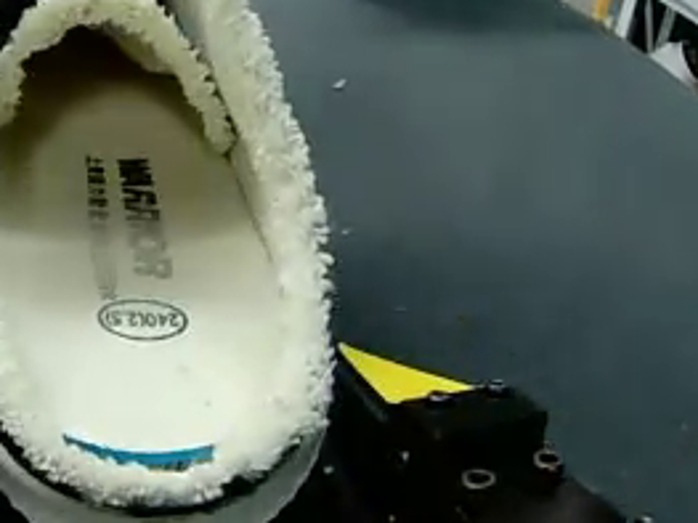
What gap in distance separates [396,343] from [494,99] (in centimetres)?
17.8

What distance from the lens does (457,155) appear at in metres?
0.233

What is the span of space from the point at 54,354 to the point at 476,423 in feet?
0.232

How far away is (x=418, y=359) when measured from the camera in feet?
0.499

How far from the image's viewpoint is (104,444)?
0.252 feet

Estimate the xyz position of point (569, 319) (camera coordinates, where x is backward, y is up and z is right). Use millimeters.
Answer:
(-177, -21, 75)

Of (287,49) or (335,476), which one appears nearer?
(335,476)

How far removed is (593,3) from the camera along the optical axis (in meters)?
1.987

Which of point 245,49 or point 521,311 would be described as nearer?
point 245,49

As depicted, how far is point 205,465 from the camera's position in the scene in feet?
0.258

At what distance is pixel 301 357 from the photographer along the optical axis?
93 millimetres

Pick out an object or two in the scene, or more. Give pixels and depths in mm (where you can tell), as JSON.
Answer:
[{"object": "insole", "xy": [131, 261], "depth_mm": 107}, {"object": "shoe", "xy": [126, 195]}]

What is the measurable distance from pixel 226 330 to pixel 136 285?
2.0 cm

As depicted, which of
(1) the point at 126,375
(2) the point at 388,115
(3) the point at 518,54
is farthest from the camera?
(3) the point at 518,54

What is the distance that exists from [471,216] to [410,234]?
0.098ft

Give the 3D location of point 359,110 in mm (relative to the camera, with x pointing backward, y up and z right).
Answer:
(-242, 65, 6)

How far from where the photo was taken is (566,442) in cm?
14.3

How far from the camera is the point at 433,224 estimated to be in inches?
7.68
